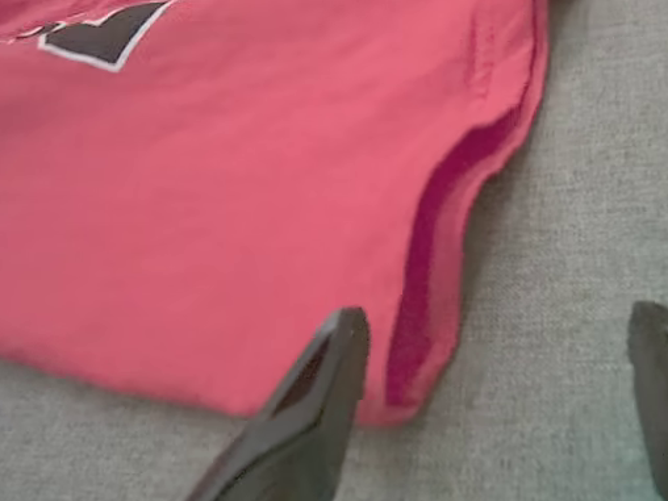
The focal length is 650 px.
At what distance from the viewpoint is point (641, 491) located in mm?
95

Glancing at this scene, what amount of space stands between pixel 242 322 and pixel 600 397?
0.081 metres

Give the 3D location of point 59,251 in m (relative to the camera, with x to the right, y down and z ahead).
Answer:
(-0.073, 0.001, 0.198)

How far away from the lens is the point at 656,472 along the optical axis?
0.257 ft

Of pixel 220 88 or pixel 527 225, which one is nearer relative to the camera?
pixel 527 225

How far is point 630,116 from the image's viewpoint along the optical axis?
0.149 m

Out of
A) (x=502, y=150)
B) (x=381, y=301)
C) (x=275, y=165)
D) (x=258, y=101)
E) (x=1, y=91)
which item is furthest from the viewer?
(x=1, y=91)

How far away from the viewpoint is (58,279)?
0.190 m

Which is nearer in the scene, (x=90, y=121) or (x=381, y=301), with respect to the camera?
(x=381, y=301)

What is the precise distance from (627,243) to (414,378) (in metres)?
0.052

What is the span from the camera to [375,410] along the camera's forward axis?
11.9 cm

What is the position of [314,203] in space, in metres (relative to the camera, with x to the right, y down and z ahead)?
(-0.004, -0.012, 0.171)

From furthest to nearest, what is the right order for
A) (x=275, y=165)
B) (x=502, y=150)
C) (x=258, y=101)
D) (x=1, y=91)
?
(x=1, y=91)
(x=258, y=101)
(x=275, y=165)
(x=502, y=150)

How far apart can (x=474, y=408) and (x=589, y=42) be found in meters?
0.117

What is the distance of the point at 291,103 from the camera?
0.676ft

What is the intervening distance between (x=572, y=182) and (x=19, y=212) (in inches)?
6.47

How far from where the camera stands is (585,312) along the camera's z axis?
11.9cm

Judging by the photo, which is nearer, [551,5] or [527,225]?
[527,225]

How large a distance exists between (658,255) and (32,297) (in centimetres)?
15.7

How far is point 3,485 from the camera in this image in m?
0.159

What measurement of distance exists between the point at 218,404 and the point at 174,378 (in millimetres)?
14

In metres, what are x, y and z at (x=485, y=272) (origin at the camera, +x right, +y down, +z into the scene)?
(0.032, 0.005, 0.136)

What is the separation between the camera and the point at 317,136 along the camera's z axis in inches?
7.47
